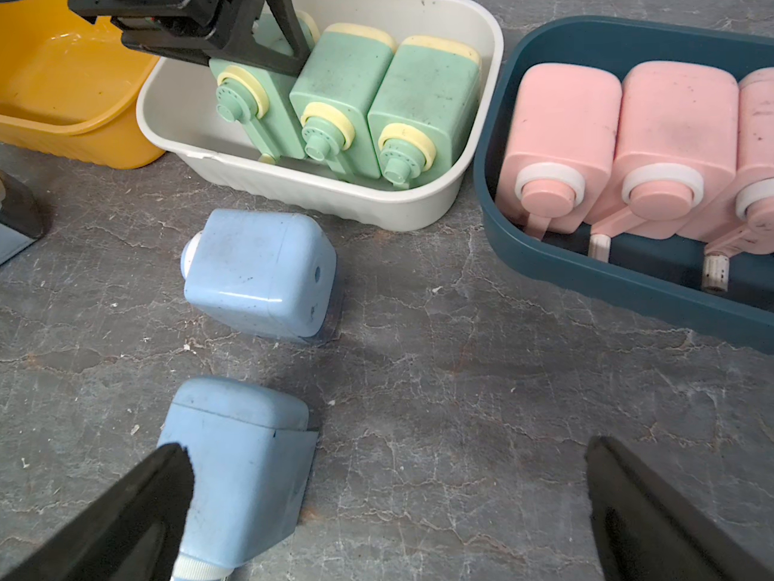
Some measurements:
(1) Measure the gap from the fingertips to the blue sharpeners at [260, 272]. (Unit: millimetres) Tell me briefly.
Solution: roughly 131 mm
